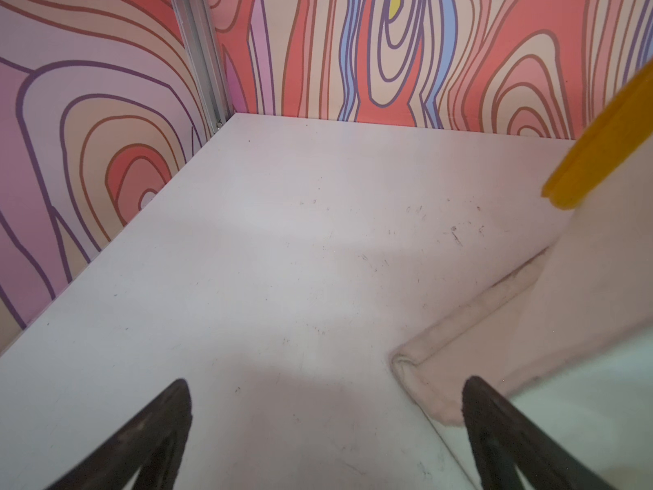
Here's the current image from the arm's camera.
Query: So how far away from us is the spot at pixel (388, 439) in this picture? Give it in meters. Digits only.
Result: 0.150
Query: depth check: the spot at pixel (520, 129) vs the spot at pixel (131, 245), which is farther
Result: spot at pixel (520, 129)
Query: Is the spot at pixel (340, 76) or is the spot at pixel (146, 431) the farther one from the camera?
Result: spot at pixel (340, 76)
Query: quick check: the spot at pixel (583, 106) or the spot at pixel (538, 465) closer to cam?
Result: spot at pixel (538, 465)
Query: What is the true 3D distance from the spot at pixel (131, 245) to the spot at pixel (520, 129)? Give it in meters. Digits only.
Result: 0.523
Query: How far do you reckon the spot at pixel (340, 76) is from the spot at pixel (583, 106)? Give it in meters. Digits only.
Result: 0.341
